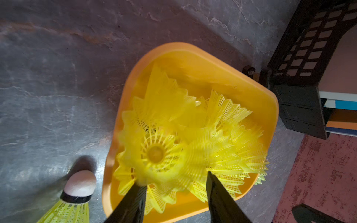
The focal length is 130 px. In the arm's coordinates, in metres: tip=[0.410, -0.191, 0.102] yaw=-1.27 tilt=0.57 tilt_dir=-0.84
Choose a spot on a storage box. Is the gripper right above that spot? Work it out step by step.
Storage box: pixel (192, 48)
Going straight down, the gripper lands at: (143, 136)
Error right in the picture ≈ 0.026 m
Error up in the picture ≈ 0.094 m
Picture right, in the arm's axes = (cos(yaw), sin(yaw)) = (cos(-1.27), sin(-1.27)) = (0.296, -0.955)
Picture up, in the arm's axes = (-sin(yaw), cos(yaw)) = (0.955, 0.296)
Move = error right × picture right + error up × picture up = 0.026 × (0.296, -0.955) + 0.094 × (0.955, 0.296) = (0.097, 0.003) m
Target = tip + move = (0.410, -0.191) + (0.097, 0.003) = (0.507, -0.188) m
Length of the move = √(0.097² + 0.003²) = 0.097 m
Lined up (within 0.02 m)? 0.097 ≥ 0.02, so no
